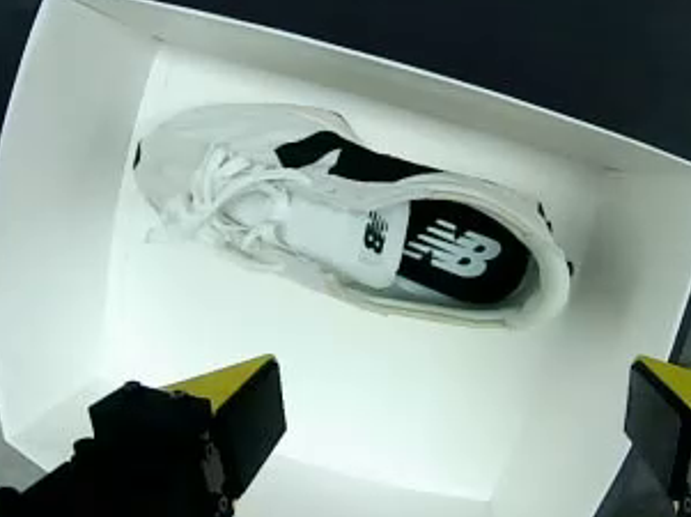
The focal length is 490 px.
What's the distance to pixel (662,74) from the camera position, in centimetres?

around 29.0 cm

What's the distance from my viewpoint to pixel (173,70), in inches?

around 13.8 in

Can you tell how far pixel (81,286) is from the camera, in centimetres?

around 36.0 cm

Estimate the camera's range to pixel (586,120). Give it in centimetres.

around 30.8 cm

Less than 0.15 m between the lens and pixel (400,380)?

nope

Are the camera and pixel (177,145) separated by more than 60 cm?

nope

